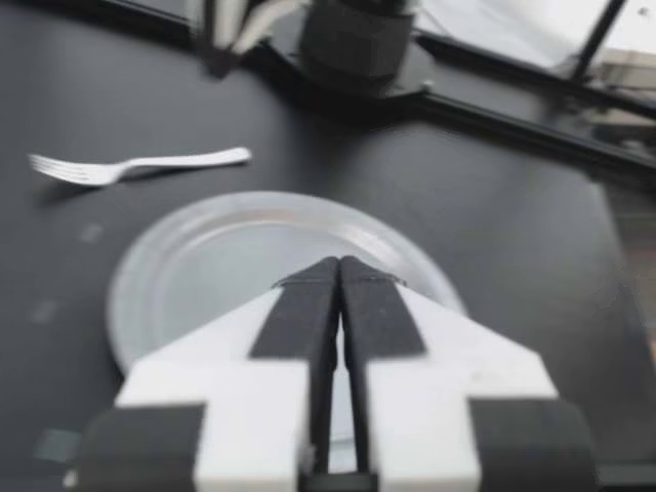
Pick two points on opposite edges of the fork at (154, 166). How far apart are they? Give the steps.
Real span ≈ 16.4 cm
Edge pixels: (37, 171), (238, 164)
Span in the image = sqrt((238 - 37)^2 + (171 - 164)^2) = 201 px
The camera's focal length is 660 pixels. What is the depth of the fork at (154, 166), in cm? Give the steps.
Depth = focal length * real span / span in the image = 660 * 16.4 / 201 = 53.9 cm
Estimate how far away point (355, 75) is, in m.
0.704
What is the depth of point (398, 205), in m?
0.613
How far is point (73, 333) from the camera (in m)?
0.419
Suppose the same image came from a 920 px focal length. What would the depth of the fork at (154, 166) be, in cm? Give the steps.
Depth = focal length * real span / span in the image = 920 * 16.4 / 201 = 75.1 cm
